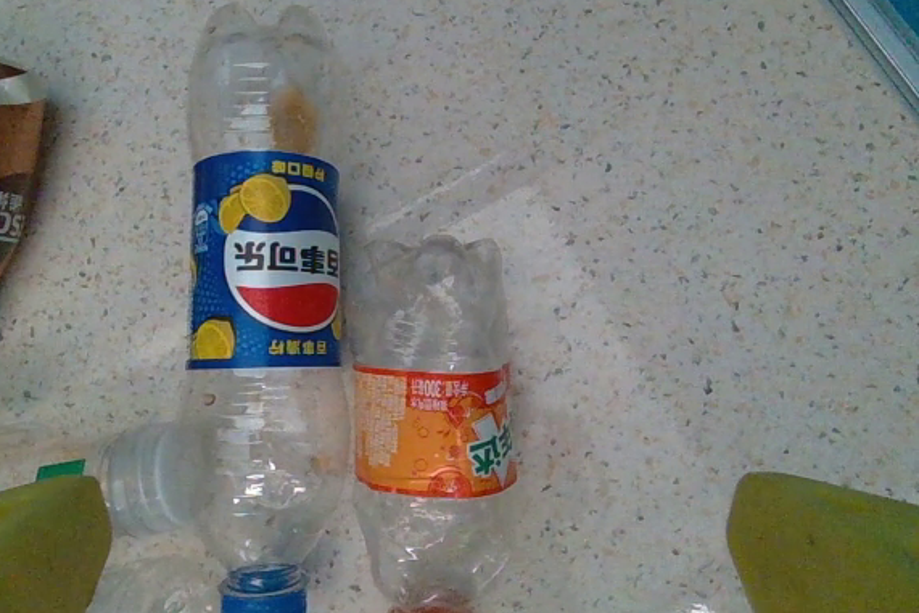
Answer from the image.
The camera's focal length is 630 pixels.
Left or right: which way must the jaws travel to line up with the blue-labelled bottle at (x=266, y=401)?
left

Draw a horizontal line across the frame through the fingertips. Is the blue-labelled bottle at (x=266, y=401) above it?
yes

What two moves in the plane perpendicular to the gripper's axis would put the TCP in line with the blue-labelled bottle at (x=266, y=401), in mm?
left by 49 mm / down by 62 mm

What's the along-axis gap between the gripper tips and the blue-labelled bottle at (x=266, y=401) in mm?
approx. 104 mm

